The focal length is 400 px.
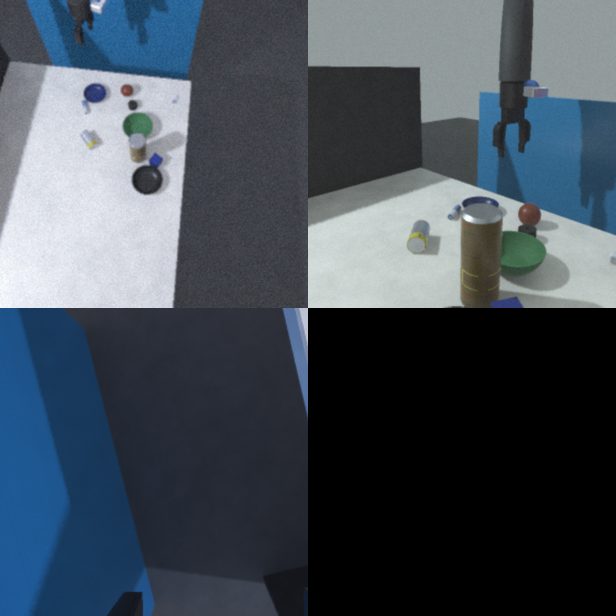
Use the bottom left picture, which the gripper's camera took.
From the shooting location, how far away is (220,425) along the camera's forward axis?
965mm

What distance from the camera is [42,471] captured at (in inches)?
21.78

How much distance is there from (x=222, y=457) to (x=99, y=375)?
0.358m

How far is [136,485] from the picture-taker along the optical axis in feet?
3.278

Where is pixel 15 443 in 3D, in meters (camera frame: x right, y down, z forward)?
(-0.162, -0.021, 0.500)

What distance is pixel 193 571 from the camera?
3.256ft

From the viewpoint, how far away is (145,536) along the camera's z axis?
1.003 metres

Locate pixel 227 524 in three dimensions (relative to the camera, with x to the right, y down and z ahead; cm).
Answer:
(18.0, 15.3, 97.6)

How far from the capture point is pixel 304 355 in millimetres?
231

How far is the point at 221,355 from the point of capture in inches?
37.67

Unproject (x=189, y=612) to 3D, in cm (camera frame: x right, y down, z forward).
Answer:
(9.0, 37.5, 99.9)

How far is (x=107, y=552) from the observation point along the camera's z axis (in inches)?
29.04

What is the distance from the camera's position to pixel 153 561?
3.293 ft
